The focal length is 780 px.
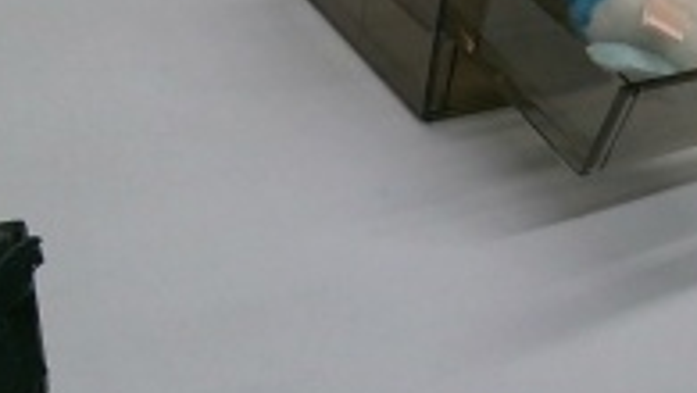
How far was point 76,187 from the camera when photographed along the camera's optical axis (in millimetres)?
240

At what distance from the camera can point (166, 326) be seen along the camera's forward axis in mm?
200

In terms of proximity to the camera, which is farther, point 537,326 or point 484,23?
point 484,23

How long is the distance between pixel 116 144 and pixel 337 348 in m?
0.111

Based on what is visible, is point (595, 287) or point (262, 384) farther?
point (595, 287)

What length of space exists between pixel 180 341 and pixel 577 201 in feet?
0.452

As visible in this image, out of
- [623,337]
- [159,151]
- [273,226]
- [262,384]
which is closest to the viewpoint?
[262,384]

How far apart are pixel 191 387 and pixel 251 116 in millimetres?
119

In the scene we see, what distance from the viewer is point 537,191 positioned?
259mm

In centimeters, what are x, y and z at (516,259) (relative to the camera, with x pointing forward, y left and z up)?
(23.2, -5.1, -1.9)

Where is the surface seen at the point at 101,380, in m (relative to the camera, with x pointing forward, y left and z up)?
(0.185, 0.059, -0.045)

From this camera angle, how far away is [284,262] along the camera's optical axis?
0.222m

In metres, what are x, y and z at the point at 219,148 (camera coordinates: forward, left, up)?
(0.263, 0.043, 0.016)

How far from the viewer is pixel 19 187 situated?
237 millimetres

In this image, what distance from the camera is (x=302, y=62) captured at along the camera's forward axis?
0.312 metres

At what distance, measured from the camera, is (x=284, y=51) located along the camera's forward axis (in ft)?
1.040

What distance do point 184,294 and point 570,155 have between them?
11.4cm

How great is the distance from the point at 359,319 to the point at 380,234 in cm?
3.6

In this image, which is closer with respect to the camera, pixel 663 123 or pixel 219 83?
pixel 663 123

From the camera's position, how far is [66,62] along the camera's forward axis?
295mm

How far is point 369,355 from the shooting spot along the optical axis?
0.198 metres

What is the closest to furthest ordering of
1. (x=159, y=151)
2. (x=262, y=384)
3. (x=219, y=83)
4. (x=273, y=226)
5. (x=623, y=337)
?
(x=262, y=384)
(x=623, y=337)
(x=273, y=226)
(x=159, y=151)
(x=219, y=83)

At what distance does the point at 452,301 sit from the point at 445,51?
0.094 metres
